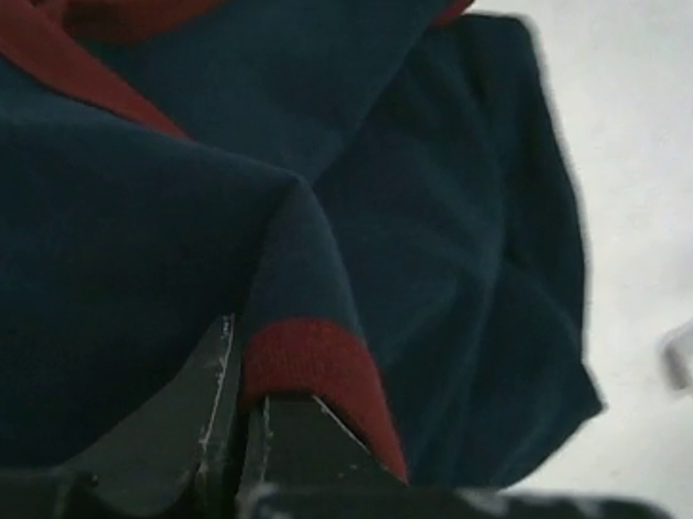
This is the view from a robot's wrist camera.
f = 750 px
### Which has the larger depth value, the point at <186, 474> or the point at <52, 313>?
The point at <52, 313>.

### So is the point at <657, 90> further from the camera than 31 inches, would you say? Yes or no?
No.

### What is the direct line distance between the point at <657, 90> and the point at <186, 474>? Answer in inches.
Approximately 17.3 inches.

